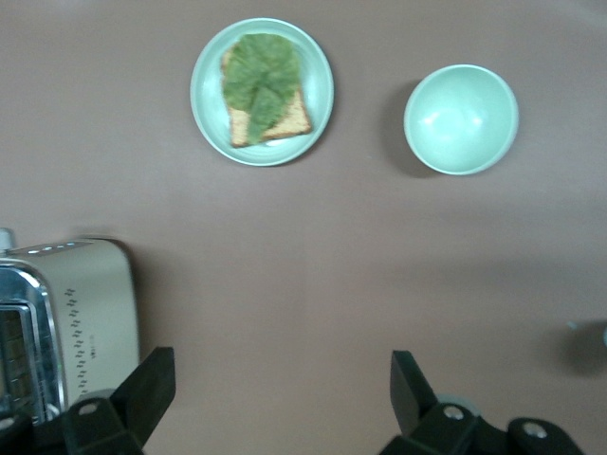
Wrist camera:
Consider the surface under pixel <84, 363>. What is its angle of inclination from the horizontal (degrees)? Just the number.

89

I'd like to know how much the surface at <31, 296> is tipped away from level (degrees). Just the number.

7

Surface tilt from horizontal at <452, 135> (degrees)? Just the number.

7

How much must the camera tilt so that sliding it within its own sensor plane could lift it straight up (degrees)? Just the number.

81

